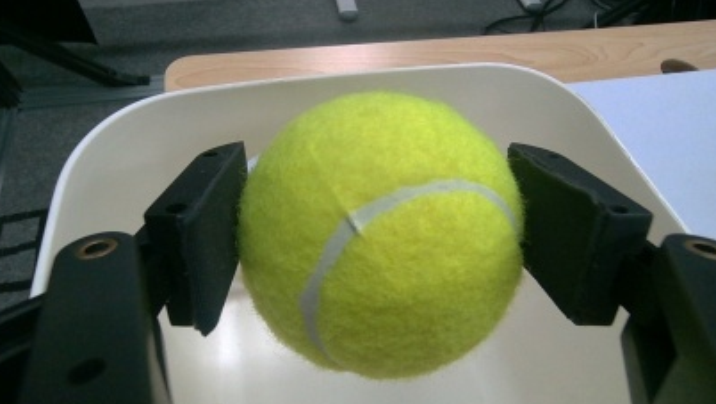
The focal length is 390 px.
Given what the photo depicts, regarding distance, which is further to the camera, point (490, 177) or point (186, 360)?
point (186, 360)

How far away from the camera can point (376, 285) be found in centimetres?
6.1

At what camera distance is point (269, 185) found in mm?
69

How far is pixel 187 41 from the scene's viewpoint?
1.328m

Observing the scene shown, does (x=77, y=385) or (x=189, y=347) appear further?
(x=189, y=347)

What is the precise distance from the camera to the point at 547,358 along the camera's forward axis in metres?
0.194

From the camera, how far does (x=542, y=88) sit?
0.152m

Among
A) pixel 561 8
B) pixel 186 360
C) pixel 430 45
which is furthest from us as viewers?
pixel 561 8

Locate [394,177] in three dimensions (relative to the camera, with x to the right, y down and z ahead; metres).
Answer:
(0.006, -0.004, 0.061)

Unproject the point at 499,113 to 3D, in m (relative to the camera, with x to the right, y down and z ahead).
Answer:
(0.061, -0.038, 0.167)

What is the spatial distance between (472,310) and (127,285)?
0.192 ft

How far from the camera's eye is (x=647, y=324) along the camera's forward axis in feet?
0.235

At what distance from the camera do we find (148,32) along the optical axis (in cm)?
132.9

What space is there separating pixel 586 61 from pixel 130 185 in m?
0.473

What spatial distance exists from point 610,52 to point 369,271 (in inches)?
20.35

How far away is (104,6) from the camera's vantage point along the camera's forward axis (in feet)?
4.487

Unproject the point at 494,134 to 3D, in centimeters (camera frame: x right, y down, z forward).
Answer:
(6.1, -3.1, 17.5)

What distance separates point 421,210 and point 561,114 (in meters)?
0.119

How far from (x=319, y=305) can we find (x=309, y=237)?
0.012 meters

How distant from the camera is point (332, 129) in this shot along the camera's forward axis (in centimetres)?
6.7

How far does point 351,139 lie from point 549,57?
17.61 inches

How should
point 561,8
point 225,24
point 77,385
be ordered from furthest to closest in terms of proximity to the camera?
point 561,8 > point 225,24 > point 77,385

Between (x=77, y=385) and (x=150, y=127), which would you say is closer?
(x=77, y=385)
